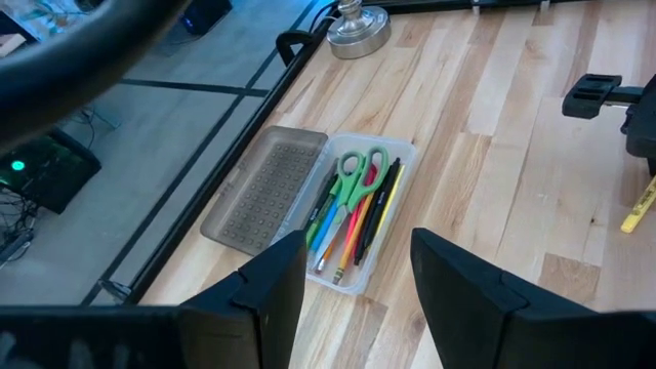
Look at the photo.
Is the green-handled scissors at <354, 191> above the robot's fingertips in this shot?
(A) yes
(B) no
(A) yes
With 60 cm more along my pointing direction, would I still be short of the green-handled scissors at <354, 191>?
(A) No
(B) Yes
(A) No
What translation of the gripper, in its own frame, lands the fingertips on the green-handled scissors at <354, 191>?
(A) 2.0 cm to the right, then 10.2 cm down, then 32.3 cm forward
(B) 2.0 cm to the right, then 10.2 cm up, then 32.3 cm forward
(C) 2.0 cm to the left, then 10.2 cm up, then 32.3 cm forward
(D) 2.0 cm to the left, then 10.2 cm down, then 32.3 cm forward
(A) 2.0 cm to the right, then 10.2 cm down, then 32.3 cm forward
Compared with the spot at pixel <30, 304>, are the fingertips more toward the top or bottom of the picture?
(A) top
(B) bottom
(A) top
